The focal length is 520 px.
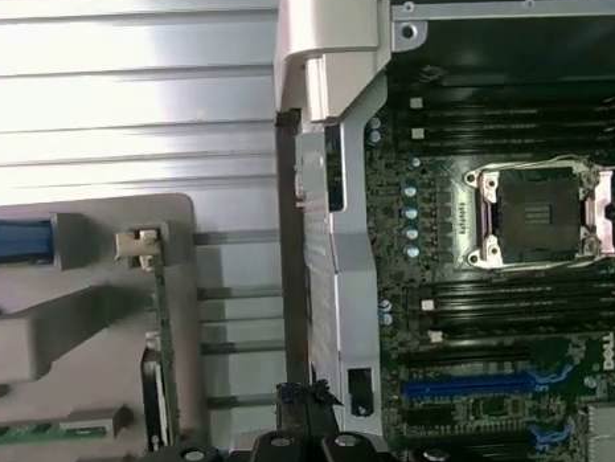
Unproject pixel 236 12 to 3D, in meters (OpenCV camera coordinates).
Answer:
(-0.051, -0.156, 0.371)

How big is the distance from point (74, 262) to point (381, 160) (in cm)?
21.9

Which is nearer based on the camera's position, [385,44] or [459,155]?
[385,44]

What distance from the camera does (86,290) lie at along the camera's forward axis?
334 mm

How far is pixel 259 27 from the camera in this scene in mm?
372

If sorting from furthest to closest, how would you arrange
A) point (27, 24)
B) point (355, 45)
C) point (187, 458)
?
1. point (27, 24)
2. point (355, 45)
3. point (187, 458)

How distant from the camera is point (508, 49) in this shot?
27.4cm

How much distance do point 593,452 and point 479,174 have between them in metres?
0.213

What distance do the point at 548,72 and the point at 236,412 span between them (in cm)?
31.5

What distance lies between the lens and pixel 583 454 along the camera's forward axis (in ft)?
1.235

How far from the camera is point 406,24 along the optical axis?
0.702 feet

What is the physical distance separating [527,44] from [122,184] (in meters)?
0.270

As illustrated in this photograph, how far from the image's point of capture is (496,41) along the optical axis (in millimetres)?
256

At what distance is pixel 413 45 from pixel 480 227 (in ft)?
0.608

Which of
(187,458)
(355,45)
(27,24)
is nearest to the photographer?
(187,458)

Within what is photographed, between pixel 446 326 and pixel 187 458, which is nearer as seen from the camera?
pixel 187 458

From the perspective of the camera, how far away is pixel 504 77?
1.129 ft

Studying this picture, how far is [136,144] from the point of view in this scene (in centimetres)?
36.8

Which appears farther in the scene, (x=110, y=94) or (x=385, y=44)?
(x=110, y=94)

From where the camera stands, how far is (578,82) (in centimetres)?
36.9

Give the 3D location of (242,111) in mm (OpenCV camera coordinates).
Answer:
(-47, -85, 373)

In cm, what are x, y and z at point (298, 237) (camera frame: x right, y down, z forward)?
(-0.7, 0.5, 35.9)

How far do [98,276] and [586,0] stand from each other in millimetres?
322
